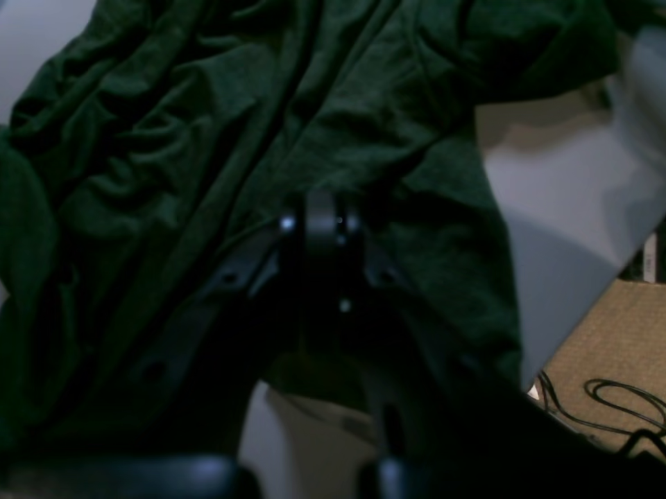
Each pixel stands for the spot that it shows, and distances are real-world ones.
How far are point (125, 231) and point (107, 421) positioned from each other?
24.3 cm

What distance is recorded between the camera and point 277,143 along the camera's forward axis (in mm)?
234

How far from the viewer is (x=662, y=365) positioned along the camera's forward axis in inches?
27.62

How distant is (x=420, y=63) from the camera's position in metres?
0.198

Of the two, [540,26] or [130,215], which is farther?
[130,215]

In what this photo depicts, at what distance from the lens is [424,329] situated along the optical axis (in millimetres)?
70

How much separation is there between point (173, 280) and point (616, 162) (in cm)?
24.8

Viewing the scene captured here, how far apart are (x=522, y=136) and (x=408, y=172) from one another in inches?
2.42

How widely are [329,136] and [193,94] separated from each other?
0.120m

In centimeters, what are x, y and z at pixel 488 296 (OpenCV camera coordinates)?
(7.7, 2.4, 19.0)

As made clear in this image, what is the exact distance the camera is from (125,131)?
11.05 inches

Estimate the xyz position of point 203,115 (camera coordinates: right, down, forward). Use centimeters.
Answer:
(-9.1, -9.4, 26.1)

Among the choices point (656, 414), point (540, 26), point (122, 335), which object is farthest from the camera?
point (656, 414)

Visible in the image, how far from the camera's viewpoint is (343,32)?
0.232m

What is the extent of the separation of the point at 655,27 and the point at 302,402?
263 millimetres

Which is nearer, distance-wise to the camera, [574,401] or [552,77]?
[552,77]

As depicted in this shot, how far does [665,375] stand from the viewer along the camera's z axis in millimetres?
698

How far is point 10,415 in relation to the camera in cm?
25.9

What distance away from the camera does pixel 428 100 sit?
201 mm

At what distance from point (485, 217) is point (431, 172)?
0.035 metres

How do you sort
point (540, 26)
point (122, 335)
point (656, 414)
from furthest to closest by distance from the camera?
point (656, 414) → point (122, 335) → point (540, 26)

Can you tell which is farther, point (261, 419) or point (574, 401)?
point (574, 401)

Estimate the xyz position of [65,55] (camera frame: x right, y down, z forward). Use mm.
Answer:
(-213, -154, 290)
